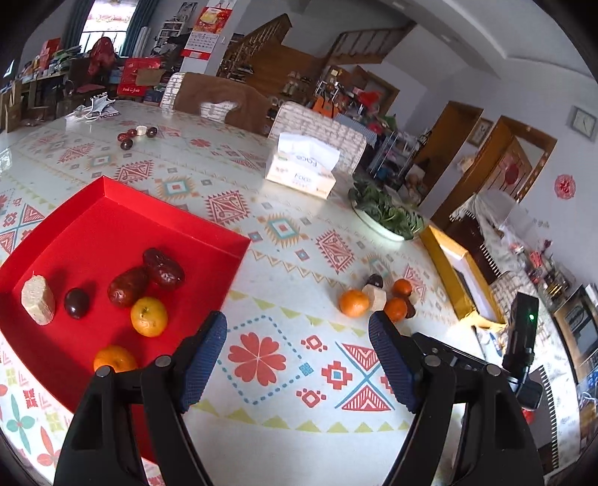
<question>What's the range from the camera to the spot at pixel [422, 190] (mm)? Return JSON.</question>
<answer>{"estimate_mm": 3121}</answer>
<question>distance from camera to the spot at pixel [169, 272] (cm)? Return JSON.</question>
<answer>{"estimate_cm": 18.5}</answer>
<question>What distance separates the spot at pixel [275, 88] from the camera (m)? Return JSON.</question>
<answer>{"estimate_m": 2.944}</answer>
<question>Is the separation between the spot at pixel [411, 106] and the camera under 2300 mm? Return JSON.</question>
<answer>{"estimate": false}</answer>
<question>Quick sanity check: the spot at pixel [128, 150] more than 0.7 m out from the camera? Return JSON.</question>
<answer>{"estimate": false}</answer>
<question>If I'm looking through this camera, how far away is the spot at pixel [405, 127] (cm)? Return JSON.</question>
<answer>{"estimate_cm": 403.8}</answer>
